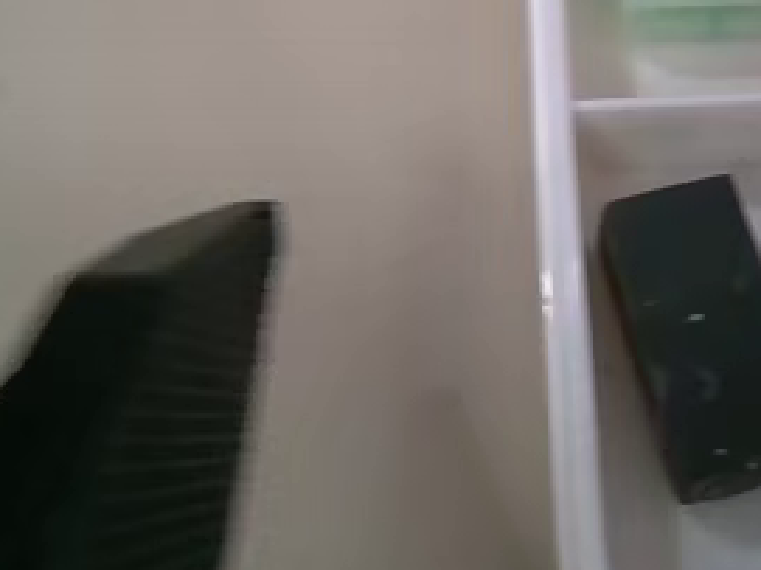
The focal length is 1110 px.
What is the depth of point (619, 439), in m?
0.122
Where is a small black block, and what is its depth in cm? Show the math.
Pixel: (709, 341)
Endpoints: (660, 189), (756, 486)
Span in pixels = √((756 - 660)² + (486 - 189)²) = 312 px
Physical span ≈ 3.3 cm
Distance = focal length × physical span / span in pixels = 1110 × 3.3 / 312 = 11.7 cm
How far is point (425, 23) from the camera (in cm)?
15.0
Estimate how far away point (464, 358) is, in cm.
12.8
